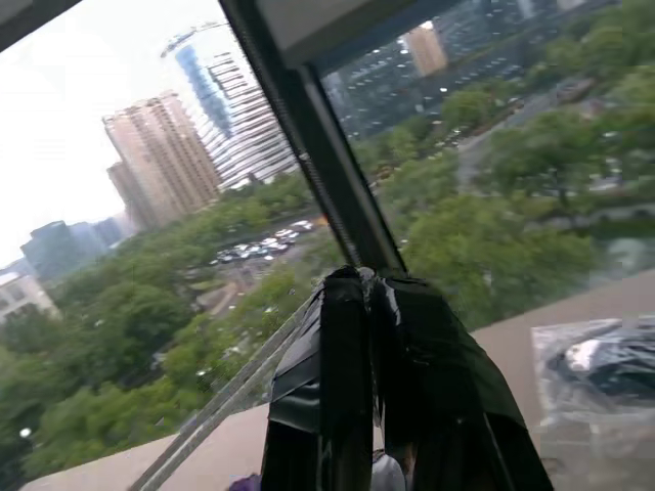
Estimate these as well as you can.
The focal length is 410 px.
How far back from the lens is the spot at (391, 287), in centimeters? 7.7 centimeters
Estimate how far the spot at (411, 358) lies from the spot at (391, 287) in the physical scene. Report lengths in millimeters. 18 millimeters
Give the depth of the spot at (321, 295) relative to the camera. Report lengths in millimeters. 77 millimeters
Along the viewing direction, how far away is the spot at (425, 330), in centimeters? 6.6 centimeters
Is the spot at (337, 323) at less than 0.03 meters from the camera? no
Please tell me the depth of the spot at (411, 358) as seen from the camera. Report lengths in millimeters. 62 millimeters
